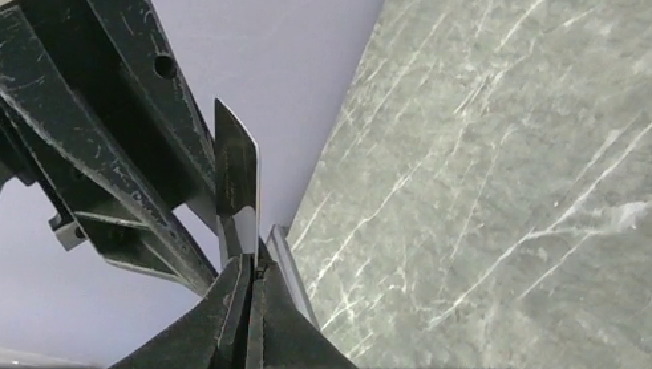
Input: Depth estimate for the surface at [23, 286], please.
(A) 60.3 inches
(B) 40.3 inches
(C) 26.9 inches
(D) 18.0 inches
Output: (C)
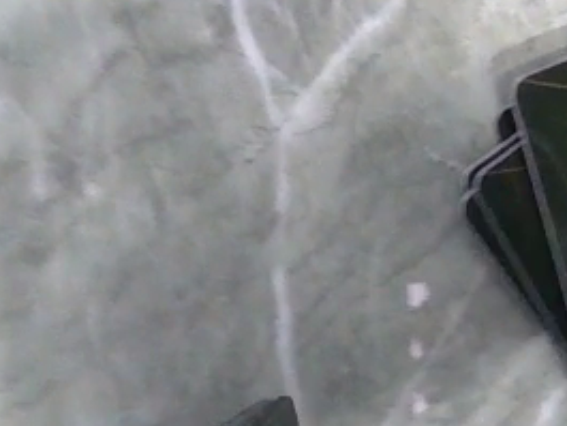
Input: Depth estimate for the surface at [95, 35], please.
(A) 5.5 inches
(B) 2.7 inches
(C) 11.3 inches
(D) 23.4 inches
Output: (A)
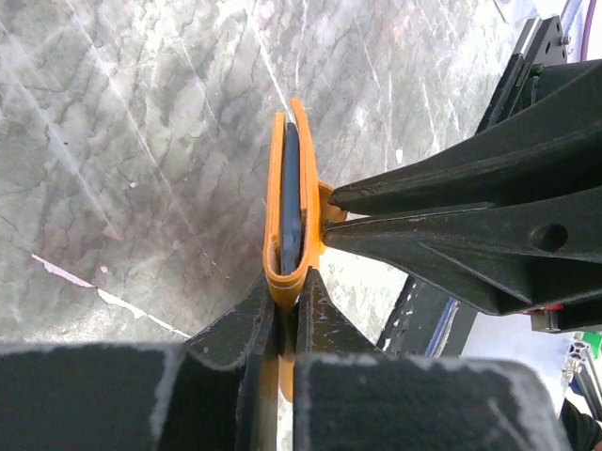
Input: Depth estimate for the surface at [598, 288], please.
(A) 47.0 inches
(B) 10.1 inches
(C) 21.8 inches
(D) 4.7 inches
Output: (D)
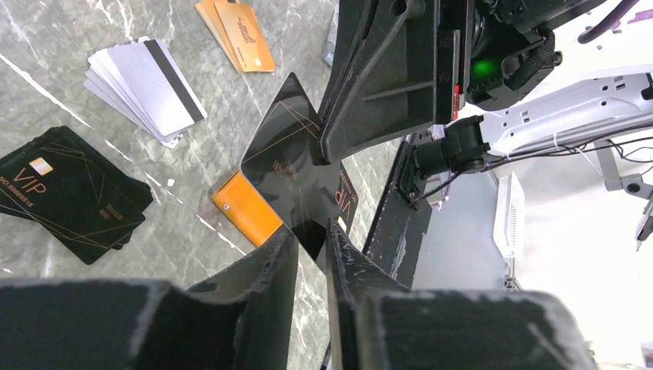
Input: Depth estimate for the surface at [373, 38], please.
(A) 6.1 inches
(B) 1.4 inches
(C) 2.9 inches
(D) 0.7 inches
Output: (A)
